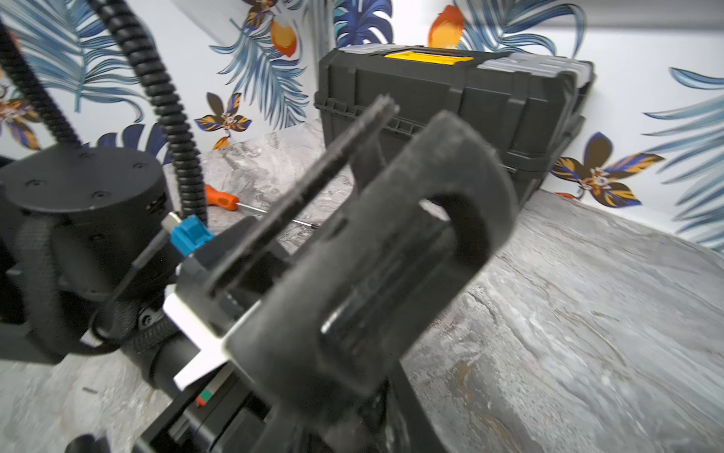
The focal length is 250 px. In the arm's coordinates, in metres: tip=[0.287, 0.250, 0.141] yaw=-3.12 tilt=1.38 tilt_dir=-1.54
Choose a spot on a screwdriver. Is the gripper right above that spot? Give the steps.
Screwdriver: pixel (221, 201)
Going straight down, the gripper lands: below the picture
Error right in the picture ≈ -0.214 m
Error up in the picture ≈ 0.299 m
Picture right, in the arm's axes = (cos(yaw), sin(yaw)) = (cos(-3.12), sin(-3.12)) = (-1.000, -0.022)
Picture up, in the arm's axes = (-sin(yaw), cos(yaw)) = (0.022, -1.000)
Move = error right · picture right + error up · picture up = -0.214 · (-1.000, -0.022) + 0.299 · (0.022, -1.000) = (0.221, -0.294) m
Target = tip + move = (0.287, 0.250) + (0.221, -0.294) = (0.508, -0.044) m
Length of the move = √(0.221² + (-0.294)²) = 0.368 m
Lined up (within 0.02 m)? 0.368 ≥ 0.02, so no
